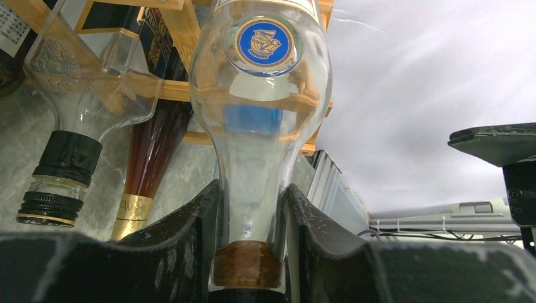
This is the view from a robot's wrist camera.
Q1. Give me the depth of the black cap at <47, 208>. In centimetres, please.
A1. It's 15.0 centimetres away.

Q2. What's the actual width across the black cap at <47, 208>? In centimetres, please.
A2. 1.7 centimetres

